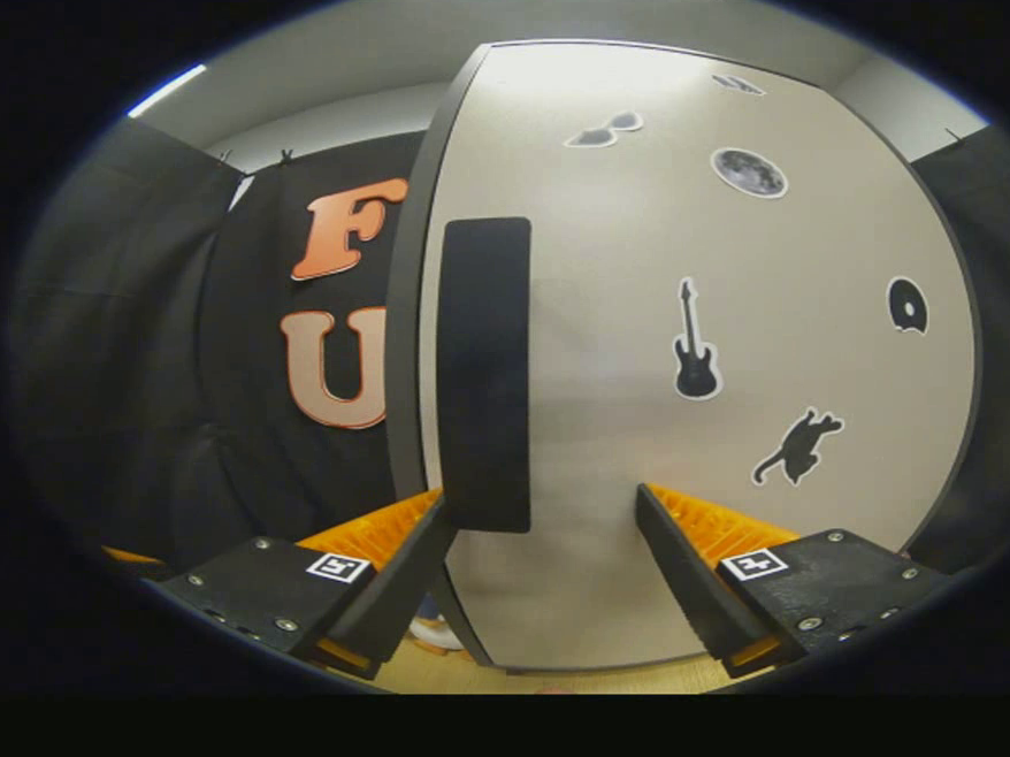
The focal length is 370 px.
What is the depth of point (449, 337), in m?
0.120
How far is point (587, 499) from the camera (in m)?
0.154
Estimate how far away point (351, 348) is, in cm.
69.1
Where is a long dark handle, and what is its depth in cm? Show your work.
Position in the image: (484, 372)
Edge pixels: (437, 374), (528, 375)
Size in pixels = √((528 − 437)² + (375 − 374)²) = 91 px
Real size ≈ 3.1 cm
Depth = focal length × real size / size in pixels = 370 × 3.1 / 91 = 12.6 cm
